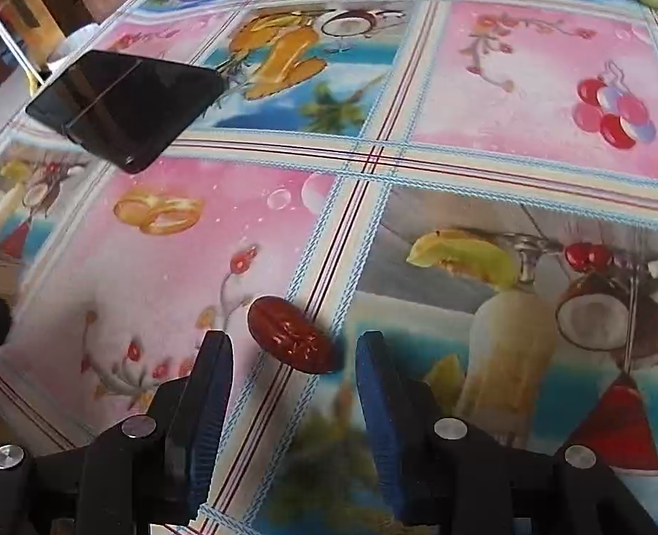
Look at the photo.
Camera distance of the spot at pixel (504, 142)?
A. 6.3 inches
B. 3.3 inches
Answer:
A. 6.3 inches
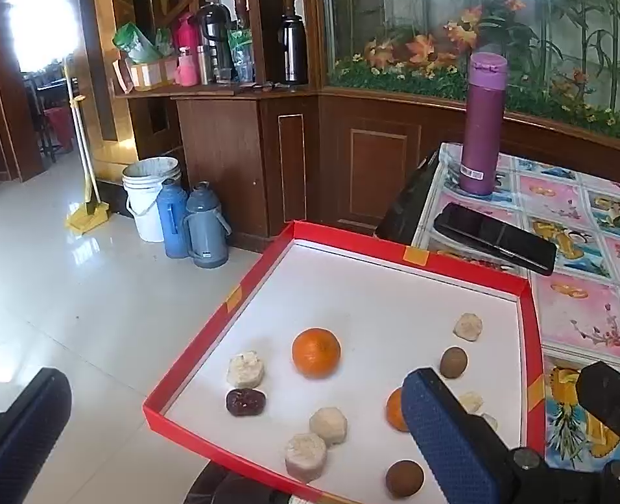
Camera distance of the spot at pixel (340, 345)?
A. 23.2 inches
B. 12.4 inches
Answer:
B. 12.4 inches
